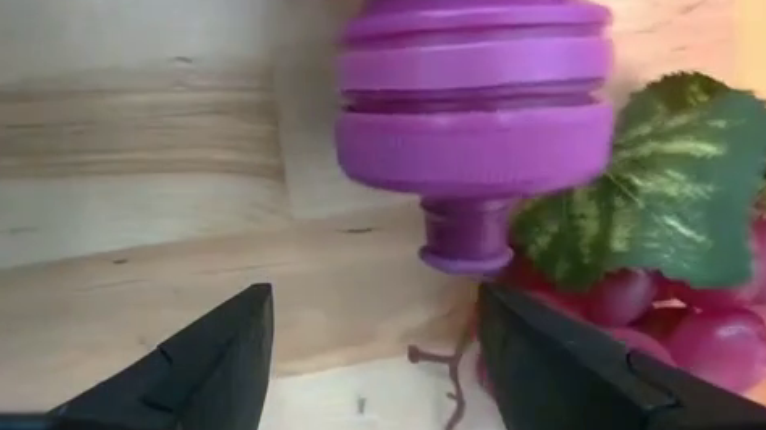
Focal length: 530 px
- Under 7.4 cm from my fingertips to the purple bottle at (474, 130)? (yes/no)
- Yes
